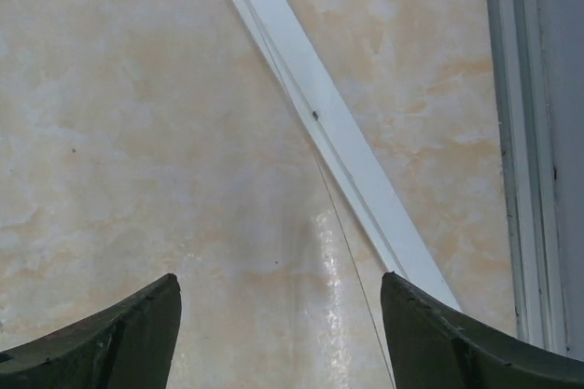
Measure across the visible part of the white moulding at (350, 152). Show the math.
True size ≈ 2.4 cm
Edge pixels: (328, 166), (366, 143)
Size in pixels = sqrt((366 - 328)^2 + (166 - 143)^2) = 44 px
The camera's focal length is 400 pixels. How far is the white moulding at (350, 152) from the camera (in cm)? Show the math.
Depth = focal length * true size / size in pixels = 400 * 2.4 / 44 = 21.8 cm
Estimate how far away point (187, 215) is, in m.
0.239
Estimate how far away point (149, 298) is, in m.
0.113
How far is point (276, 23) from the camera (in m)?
0.215
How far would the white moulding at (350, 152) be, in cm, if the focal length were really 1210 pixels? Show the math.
Depth = focal length * true size / size in pixels = 1210 * 2.4 / 44 = 66.0 cm
